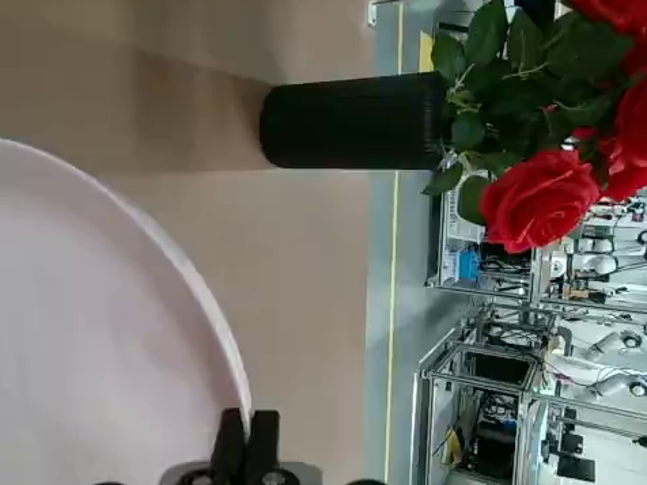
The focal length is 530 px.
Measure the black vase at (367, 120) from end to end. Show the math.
Real size ~ 19.2 cm
Opposite edges: (261, 120), (441, 120)
Apparent size = 441 - 261 = 180 px
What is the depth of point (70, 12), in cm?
37.0
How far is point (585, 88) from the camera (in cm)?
44.3
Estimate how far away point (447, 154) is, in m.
0.51
